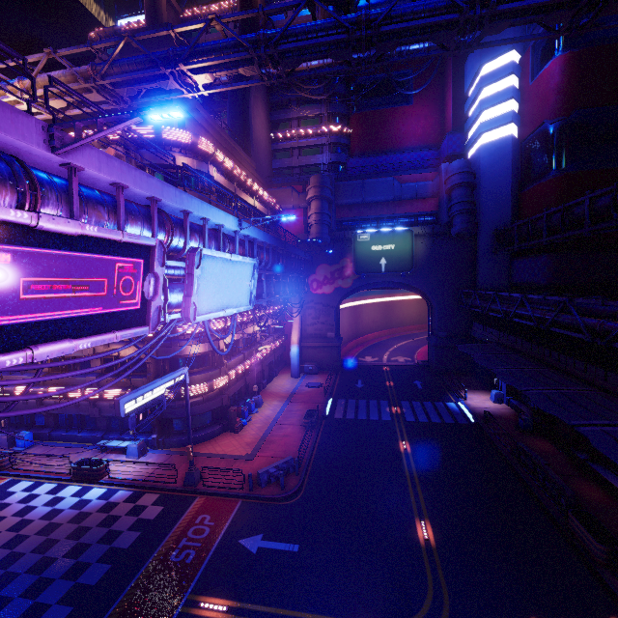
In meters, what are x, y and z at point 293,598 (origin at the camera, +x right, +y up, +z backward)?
(-0.62, -11.25, -12.02)

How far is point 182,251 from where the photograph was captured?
1273 cm

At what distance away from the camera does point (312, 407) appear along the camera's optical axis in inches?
1178

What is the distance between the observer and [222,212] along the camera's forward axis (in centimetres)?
1545

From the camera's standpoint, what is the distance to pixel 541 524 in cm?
1512

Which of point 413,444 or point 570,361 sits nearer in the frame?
point 570,361

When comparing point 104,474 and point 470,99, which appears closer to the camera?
point 104,474

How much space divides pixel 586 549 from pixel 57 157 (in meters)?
23.6

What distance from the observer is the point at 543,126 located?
2962cm

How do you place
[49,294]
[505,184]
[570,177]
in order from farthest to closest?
1. [505,184]
2. [570,177]
3. [49,294]

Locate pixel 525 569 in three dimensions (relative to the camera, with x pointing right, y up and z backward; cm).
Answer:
(902, -1083, -1286)

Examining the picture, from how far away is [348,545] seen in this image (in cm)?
1437

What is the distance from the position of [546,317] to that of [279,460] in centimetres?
1991

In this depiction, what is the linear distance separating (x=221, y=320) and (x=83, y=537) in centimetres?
1475

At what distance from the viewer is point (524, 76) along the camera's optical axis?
106ft

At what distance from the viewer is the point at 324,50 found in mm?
16328

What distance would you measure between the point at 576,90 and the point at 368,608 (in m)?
40.0

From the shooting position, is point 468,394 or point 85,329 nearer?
point 85,329

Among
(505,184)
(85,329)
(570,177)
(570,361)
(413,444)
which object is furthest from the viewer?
(505,184)

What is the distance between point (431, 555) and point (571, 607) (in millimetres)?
4806

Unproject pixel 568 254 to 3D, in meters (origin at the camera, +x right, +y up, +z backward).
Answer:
(23.06, 4.85, -27.48)

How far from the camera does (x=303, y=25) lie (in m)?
15.1

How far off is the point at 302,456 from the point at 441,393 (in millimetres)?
18565
